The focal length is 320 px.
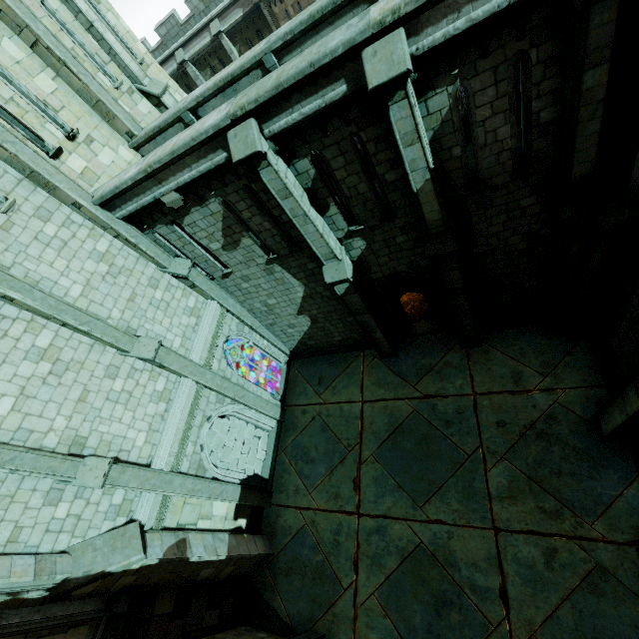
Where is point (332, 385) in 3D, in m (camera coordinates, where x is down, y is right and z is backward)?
(2.99, 0.61, -14.39)

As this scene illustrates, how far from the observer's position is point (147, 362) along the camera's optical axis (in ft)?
32.8

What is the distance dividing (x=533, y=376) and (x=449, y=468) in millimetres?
4169

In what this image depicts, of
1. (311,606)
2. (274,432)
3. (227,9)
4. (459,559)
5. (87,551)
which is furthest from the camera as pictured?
(227,9)

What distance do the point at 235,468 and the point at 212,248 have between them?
8551 millimetres

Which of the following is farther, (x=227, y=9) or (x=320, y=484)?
(x=227, y=9)

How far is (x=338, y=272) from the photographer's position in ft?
33.1

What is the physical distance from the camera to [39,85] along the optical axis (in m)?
9.05

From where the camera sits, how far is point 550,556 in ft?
27.7

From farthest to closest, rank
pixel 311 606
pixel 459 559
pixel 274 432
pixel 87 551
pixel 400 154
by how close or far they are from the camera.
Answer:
pixel 274 432, pixel 311 606, pixel 459 559, pixel 87 551, pixel 400 154

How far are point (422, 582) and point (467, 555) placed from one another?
5.14ft

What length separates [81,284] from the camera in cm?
893

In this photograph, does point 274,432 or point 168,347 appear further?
point 274,432

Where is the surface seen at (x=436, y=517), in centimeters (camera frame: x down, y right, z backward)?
(625, 370, -1008)

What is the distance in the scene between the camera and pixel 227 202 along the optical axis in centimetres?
930

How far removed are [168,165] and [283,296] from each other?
5.96 metres

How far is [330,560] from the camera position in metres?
10.9

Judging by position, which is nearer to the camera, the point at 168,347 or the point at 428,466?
the point at 168,347

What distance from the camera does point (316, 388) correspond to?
14758 mm

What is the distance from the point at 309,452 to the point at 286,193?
33.5 ft

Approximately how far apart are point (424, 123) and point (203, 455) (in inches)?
455

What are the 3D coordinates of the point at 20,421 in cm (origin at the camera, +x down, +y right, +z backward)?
(233, -682, -729)

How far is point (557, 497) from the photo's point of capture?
29.4ft
